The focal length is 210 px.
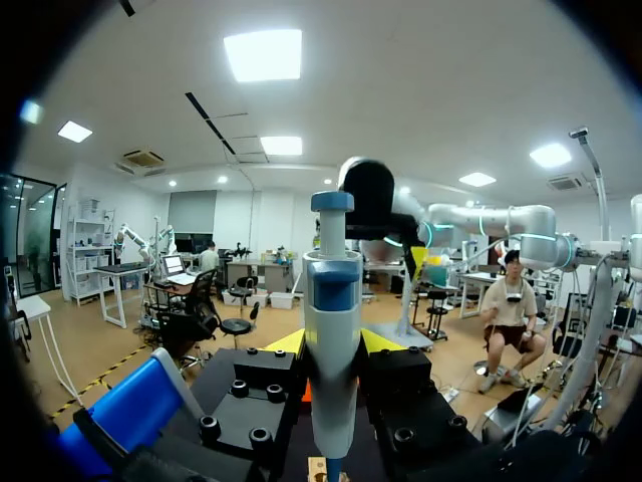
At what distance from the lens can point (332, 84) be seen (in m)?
1.53

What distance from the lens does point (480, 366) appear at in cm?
159.7

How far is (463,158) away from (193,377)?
14.457ft

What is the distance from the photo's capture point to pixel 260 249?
494.2 cm

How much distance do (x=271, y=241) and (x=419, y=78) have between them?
450.2 cm

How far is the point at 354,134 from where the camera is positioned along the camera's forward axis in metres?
2.53

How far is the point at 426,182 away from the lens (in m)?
4.03

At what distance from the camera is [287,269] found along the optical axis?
3.99 meters

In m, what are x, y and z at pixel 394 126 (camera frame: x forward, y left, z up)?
(2.209, -0.782, 1.540)

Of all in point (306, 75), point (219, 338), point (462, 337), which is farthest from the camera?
point (462, 337)

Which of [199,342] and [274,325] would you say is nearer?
[199,342]

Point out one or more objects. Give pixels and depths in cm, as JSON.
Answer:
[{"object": "pipette", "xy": [333, 332], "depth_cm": 8.0}]

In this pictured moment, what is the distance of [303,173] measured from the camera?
3.95m

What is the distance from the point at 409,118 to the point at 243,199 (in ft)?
14.60

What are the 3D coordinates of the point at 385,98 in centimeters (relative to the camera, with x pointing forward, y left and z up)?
(168.2, -54.6, 152.5)

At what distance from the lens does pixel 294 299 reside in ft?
13.34

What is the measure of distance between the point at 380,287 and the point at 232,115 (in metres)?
4.96

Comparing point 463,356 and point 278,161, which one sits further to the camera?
point 278,161
